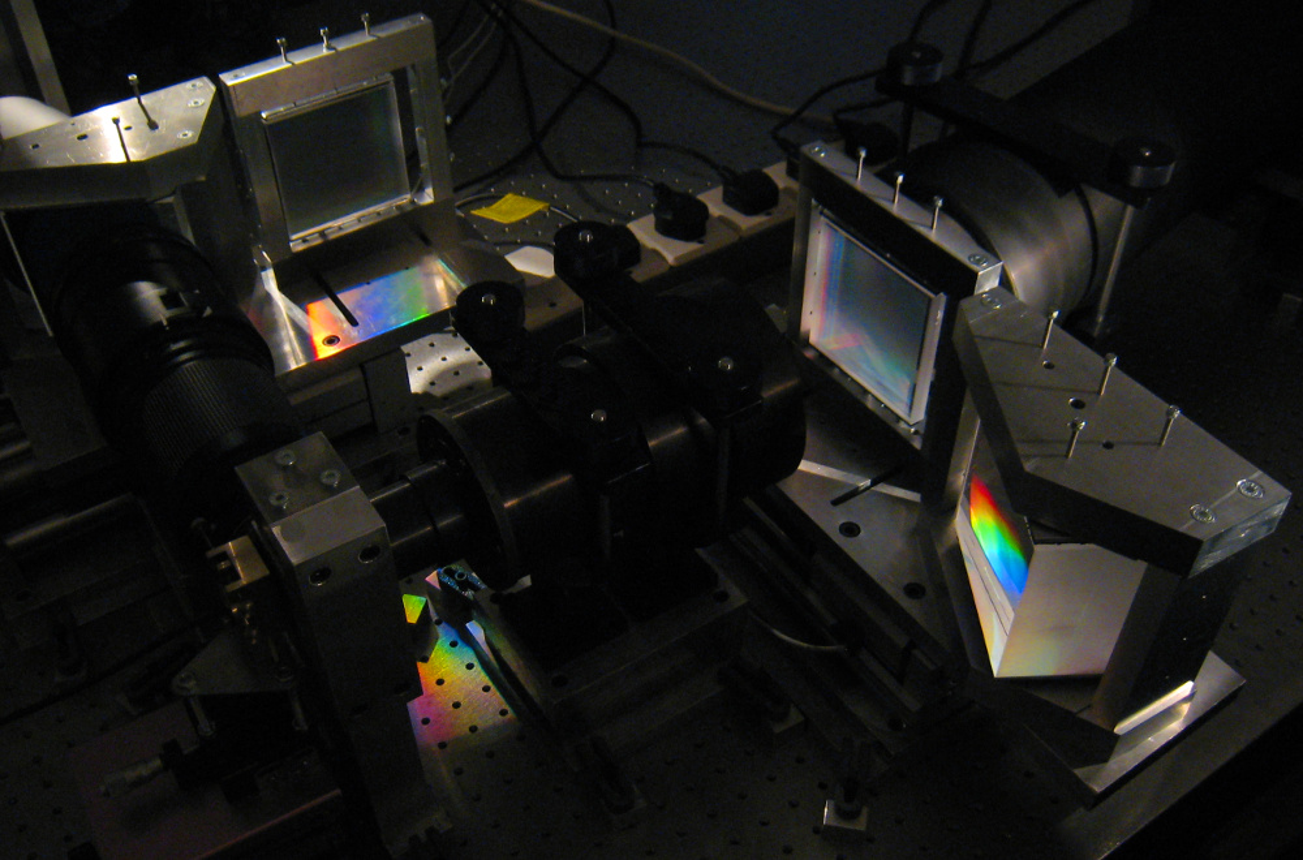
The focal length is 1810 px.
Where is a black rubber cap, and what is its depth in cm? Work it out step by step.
Pixel: (593, 250)
Edge pixels: (554, 253), (641, 248)
Apparent size = sqrt((641 - 554)^2 + (253 - 248)^2) = 87 px
Real size: about 5.7 cm
Depth = focal length * real size / apparent size = 1810 * 5.7 / 87 = 118.6 cm
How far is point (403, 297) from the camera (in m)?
1.43
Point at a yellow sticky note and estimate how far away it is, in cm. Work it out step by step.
Pixel: (511, 209)
Edge pixels: (472, 214), (546, 203)
Apparent size = sqrt((546 - 472)^2 + (214 - 203)^2) = 75 px
Real size: about 7.1 cm
Depth = focal length * real size / apparent size = 1810 * 7.1 / 75 = 171.3 cm
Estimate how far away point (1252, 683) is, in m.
1.30
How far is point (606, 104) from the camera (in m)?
1.90
